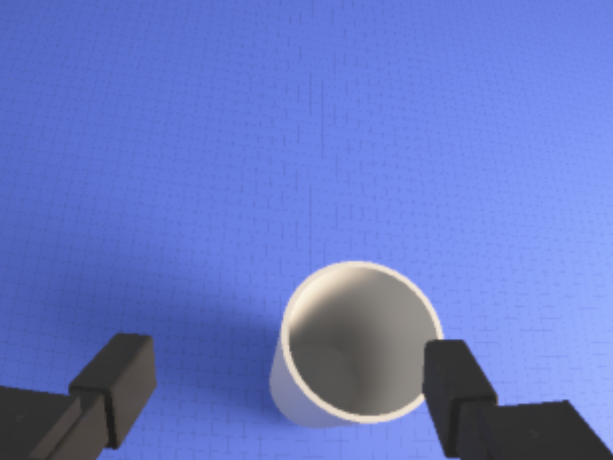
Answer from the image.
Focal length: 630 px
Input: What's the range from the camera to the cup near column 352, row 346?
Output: 0.362 metres, roughly.
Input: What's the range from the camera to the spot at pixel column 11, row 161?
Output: 0.379 metres, roughly.
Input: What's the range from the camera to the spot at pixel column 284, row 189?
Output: 0.420 metres, roughly.
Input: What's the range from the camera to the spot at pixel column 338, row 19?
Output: 0.507 metres, roughly.
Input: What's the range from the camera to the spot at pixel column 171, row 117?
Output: 0.424 metres, roughly.
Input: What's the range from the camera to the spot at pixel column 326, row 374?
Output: 0.365 metres, roughly.
